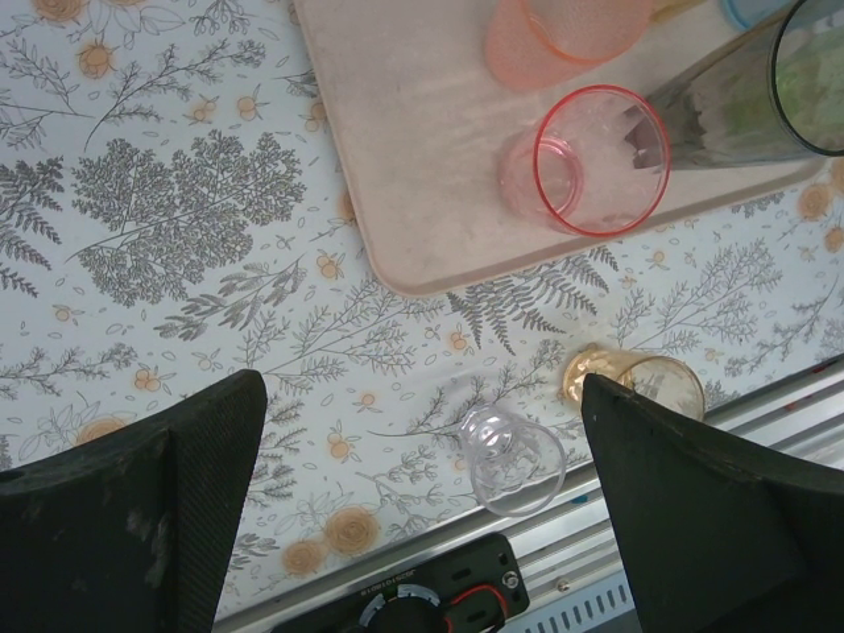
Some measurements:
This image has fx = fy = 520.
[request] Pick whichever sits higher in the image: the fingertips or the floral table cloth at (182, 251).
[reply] the floral table cloth at (182, 251)
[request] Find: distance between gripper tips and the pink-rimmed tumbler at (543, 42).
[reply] about 21.1cm
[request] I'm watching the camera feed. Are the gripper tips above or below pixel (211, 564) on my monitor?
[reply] above
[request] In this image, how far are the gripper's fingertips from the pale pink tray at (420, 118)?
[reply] about 25.9cm
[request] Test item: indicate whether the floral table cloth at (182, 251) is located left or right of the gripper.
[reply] left
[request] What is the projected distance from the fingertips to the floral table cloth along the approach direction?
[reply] about 17.2cm
